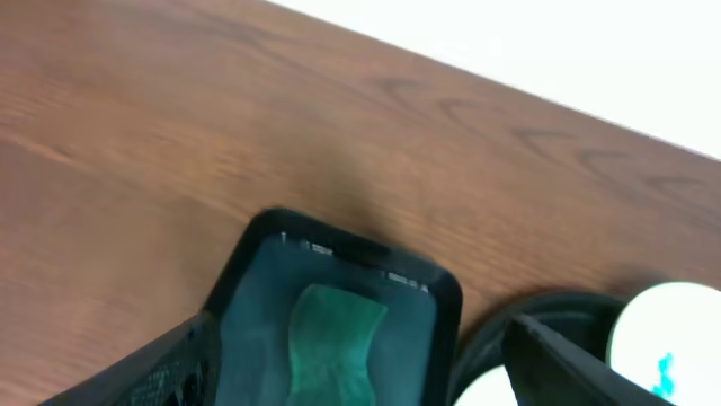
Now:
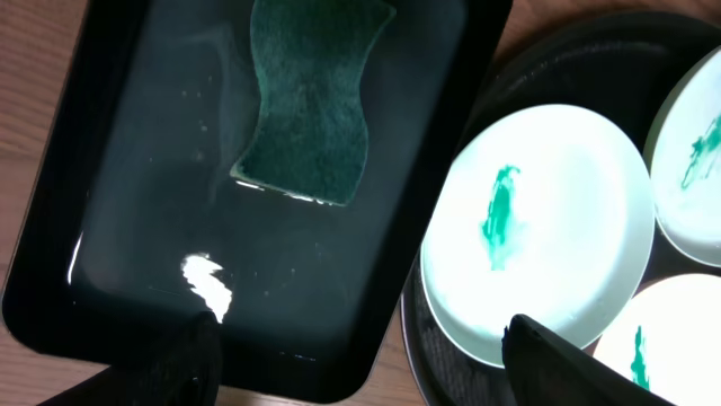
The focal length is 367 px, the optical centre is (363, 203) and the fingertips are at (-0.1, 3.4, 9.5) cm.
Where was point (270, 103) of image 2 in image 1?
[301, 379]
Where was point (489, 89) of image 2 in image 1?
[462, 357]
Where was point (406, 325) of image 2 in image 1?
out of view
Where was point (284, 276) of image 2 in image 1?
out of view
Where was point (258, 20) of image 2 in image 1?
[296, 320]
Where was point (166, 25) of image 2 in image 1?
[231, 326]
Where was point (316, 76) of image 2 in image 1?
[334, 357]
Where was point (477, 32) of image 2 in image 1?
[445, 316]
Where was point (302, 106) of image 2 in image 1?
[325, 380]
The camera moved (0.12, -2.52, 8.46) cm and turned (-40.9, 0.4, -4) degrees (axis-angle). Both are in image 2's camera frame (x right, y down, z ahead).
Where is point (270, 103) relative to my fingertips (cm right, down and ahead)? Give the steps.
In image 1: (301, 379)
Lens distortion: small
Corrected for the turn = (301, 379) rotated by (40.9, -0.4, 4) degrees = (300, 98)
Parallax in x = 300 - 270 = 30 px
Pixels from centre = 300 - 363 = -63 px
Depth = (focal length × move right - pixels from centre × move ahead) / parallax = (367 × 0.12 - (-63) × 8.46) / 30 = (44.04 - (-532.98)) / 30 = 577.02 / 30 = 19.2 cm
Right of the camera = (x - centre x) × depth / focal length = (270 - 363) × 19.2 / 367 = -4.9 cm
Down from the camera = (y - centre y) × depth / focal length = (103 - 203) × 19.2 / 367 = -5.2 cm
From the fingertips = (right, down, depth) - fingertips = (-4.9, -5.2, 19.2) - (-0.1, 3.4, 9.5) = (-4.8, -8.6, 9.7) cm
Between the fingers? no
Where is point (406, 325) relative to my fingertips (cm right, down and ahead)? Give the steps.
In image 1: out of view, so can't triangulate
Depth by eye ≈ 24.2 cm
Right of the camera = (x - centre x) × depth / focal length = (406 - 363) × 24.2 / 367 = 2.8 cm
Down from the camera = (y - centre y) × depth / focal length = (325 - 203) × 24.2 / 367 = 8.0 cm
From the fingertips = (right, down, depth) - fingertips = (2.8, 8.0, 24.2) - (-0.1, 3.4, 9.5) = (2.9, 4.6, 14.7) cm
Between the fingers? no
